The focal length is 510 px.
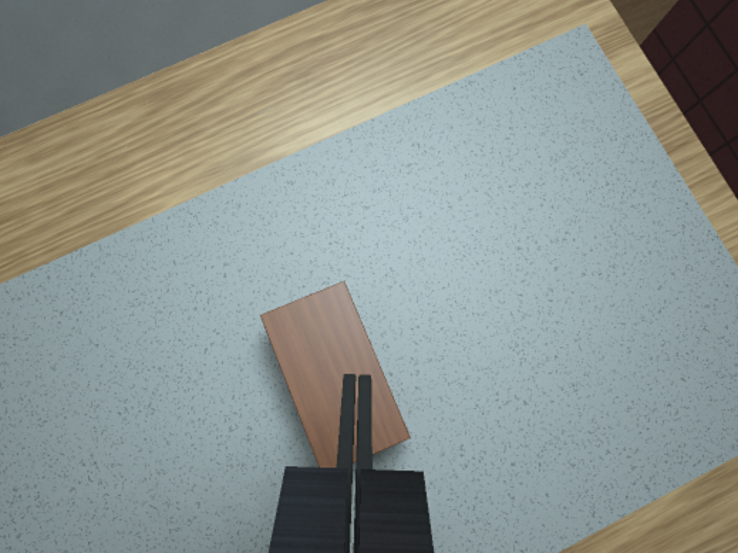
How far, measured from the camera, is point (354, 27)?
30.2 cm

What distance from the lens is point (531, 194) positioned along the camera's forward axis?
284 millimetres

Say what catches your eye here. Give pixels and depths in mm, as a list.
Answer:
- block [317,367]: 225 mm

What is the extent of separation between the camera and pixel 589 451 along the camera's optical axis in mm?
256

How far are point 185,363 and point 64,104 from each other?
24.40 inches

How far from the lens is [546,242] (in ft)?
0.912

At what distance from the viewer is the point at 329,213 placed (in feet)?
0.909

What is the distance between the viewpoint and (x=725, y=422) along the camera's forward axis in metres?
0.261

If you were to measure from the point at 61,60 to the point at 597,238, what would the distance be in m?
0.668

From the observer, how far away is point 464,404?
0.258 meters

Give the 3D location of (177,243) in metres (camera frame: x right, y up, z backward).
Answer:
(-0.103, 0.017, -0.271)

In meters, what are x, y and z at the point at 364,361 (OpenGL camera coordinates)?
(-0.002, -0.038, -0.226)

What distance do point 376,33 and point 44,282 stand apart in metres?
0.231

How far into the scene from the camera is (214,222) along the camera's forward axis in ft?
0.898
